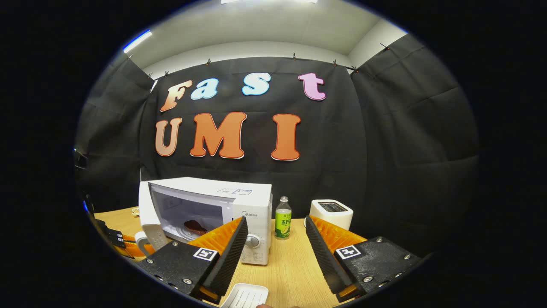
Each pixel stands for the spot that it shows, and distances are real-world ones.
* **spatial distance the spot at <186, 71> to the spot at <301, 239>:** 162.8 centimeters
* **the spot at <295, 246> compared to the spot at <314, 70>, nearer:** The spot at <295, 246>
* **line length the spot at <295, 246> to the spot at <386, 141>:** 79.6 centimeters
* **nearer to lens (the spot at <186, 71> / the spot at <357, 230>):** The spot at <357, 230>
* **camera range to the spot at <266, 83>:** 78.8 centimeters
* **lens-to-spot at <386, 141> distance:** 60.1 centimeters
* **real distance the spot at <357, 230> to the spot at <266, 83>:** 130.1 centimeters
